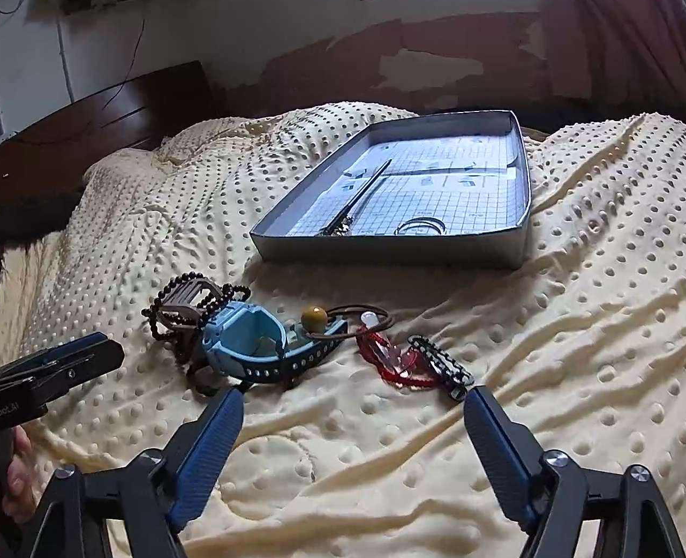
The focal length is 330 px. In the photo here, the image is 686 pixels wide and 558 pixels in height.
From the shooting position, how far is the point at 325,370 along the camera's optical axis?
0.631 ft

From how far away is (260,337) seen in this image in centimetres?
23.2

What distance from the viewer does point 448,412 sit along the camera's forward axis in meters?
0.147

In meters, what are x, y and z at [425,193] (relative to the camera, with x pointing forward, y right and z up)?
(0.335, 0.087, 0.092)

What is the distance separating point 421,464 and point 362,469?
1.06 inches

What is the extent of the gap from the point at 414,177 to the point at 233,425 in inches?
13.60

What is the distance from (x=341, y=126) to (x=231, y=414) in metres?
0.529

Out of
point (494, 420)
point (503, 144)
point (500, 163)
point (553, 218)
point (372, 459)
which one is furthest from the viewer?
point (503, 144)

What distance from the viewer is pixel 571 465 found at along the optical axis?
2.30 inches

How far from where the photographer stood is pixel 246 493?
0.129 meters

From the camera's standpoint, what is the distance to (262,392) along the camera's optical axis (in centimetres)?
18.7

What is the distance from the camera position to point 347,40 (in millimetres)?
1027

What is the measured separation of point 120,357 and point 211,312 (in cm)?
7.1

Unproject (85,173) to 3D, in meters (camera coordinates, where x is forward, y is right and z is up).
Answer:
(0.738, -0.779, 0.336)

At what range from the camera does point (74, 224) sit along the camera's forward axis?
1.811ft

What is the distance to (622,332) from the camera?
138mm

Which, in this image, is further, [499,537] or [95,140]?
[95,140]

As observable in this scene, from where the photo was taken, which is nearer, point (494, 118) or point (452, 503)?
point (452, 503)

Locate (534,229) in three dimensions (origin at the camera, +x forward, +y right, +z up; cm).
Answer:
(24.1, 15.9, 4.4)

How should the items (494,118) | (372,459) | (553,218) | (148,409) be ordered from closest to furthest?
(372,459), (148,409), (553,218), (494,118)

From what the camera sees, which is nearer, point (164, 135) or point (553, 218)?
point (553, 218)

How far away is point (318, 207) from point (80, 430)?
1.107ft

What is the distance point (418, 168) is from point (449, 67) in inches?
33.65
